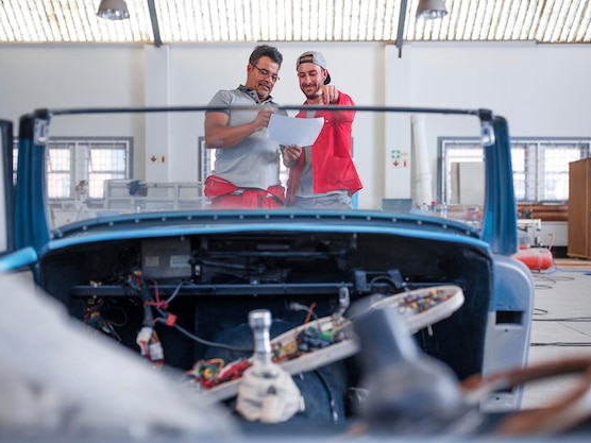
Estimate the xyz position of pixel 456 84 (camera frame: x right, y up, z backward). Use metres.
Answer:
(3.45, 2.94, -12.63)

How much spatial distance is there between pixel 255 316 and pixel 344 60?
11845mm

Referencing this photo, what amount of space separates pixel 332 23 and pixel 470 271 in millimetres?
11161

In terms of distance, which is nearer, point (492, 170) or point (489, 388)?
point (489, 388)

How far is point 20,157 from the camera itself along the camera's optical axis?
5.91 ft

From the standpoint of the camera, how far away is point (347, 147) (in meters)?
2.90

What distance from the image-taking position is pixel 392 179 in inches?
488

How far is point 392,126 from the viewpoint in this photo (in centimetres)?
1227

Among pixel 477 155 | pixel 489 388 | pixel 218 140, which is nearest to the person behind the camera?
pixel 489 388

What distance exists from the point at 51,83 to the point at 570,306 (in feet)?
35.9

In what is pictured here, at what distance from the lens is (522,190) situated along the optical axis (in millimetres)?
12619

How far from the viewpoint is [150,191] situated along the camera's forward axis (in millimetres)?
4227

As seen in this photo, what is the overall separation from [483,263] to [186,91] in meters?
11.6

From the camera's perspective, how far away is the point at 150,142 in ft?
40.3

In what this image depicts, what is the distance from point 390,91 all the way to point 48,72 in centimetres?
729

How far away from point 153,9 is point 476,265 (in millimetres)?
11362

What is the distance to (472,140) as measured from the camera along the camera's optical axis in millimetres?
12256

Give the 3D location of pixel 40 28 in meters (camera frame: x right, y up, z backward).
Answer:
(-5.33, 4.05, -12.29)

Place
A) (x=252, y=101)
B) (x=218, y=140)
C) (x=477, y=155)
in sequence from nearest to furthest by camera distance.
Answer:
1. (x=218, y=140)
2. (x=252, y=101)
3. (x=477, y=155)

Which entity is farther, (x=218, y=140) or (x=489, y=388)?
(x=218, y=140)

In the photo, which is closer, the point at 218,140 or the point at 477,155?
the point at 218,140

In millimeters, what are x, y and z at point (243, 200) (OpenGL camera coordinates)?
(-230, 95, -2618)

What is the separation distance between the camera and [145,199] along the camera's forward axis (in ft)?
9.97
